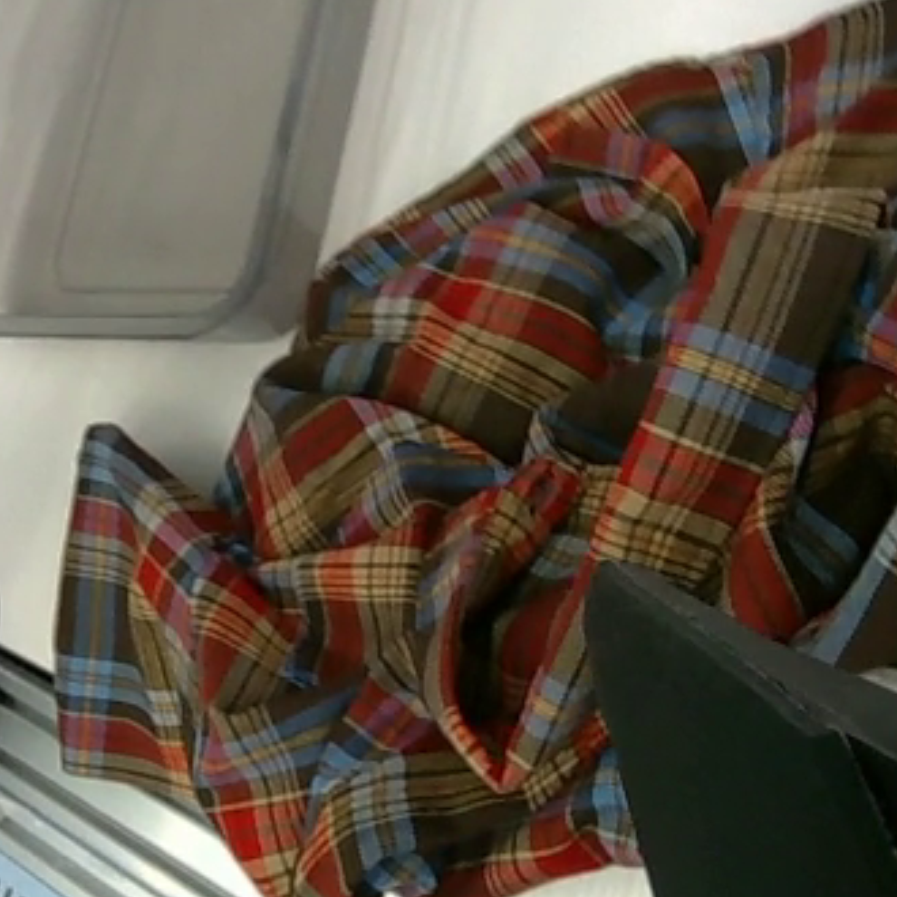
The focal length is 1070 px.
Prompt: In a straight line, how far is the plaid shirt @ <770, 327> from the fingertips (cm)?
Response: Estimated at 21.5 cm.

